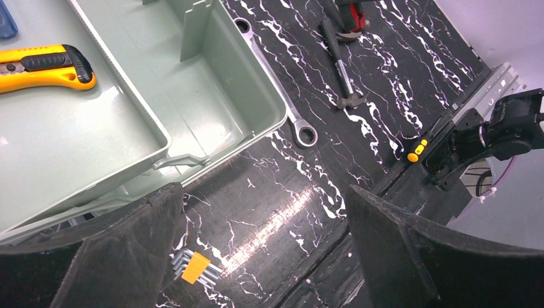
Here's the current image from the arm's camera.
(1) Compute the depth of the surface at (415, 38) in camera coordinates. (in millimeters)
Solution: The camera is 568 mm from the surface at (415, 38).
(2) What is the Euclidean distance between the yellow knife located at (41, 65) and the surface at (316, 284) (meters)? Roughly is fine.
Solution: Close to 0.39 m.
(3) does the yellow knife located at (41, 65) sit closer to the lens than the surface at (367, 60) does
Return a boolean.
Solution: True
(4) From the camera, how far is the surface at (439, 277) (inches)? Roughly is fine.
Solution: Maybe 3 in.
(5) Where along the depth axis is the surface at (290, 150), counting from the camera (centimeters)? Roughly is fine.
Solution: Looks like 42 cm.
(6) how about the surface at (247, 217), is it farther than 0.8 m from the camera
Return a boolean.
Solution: False
